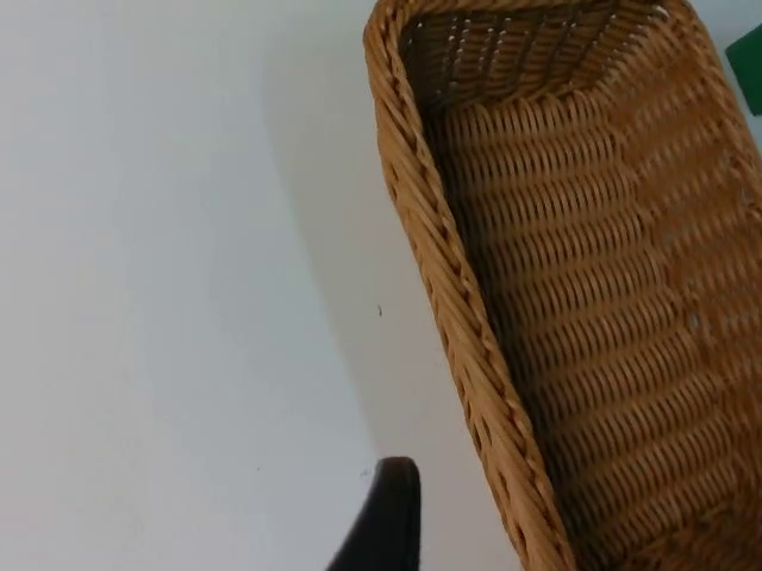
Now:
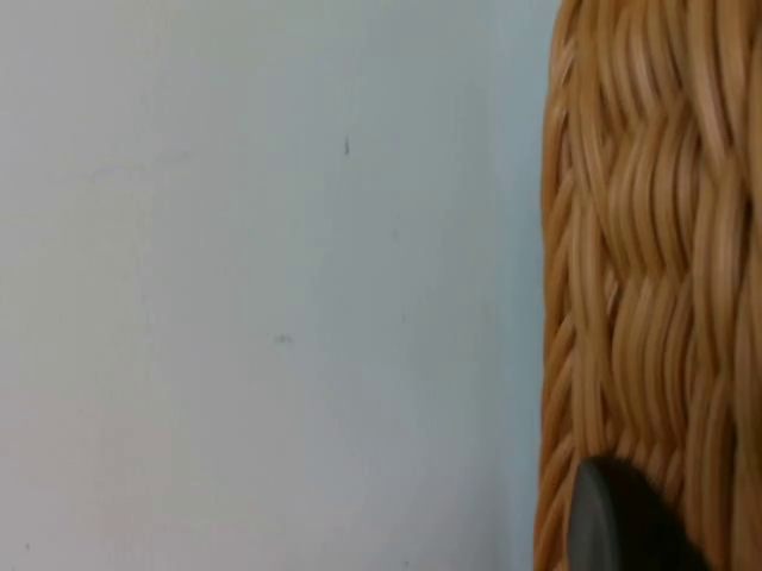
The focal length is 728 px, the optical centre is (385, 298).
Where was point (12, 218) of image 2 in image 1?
[177, 442]
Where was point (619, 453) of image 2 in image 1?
moved
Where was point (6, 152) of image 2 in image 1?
[164, 397]
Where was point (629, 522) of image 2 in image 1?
on the gripper
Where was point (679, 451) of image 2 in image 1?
moved
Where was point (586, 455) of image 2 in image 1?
moved
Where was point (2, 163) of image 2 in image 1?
[164, 405]
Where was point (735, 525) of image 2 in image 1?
on the gripper
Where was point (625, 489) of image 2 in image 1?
on the gripper
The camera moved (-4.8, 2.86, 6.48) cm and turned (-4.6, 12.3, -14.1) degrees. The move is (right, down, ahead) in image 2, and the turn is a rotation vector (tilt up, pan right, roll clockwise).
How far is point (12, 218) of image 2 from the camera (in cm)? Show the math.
Match in image 1: (177, 442)
Lens distortion: small
With the camera's turn undone = (177, 442) rotated by (4.6, -12.3, 14.1) degrees = (-27, 314)
Parallax in y = 314 - 218 = 96 px
Pixels from centre = 314 - 298 = 16 px
Depth = (focal length * move down - pixels from centre * move ahead) / parallax = (728 * 2.86 - 16 * 6.48) / 96 = (2082.08 - 103.68) / 96 = 1978.4 / 96 = 20.6 cm
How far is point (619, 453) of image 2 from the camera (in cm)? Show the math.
Match in image 1: it moved, so can't triangulate
Depth ~ 12.1 cm
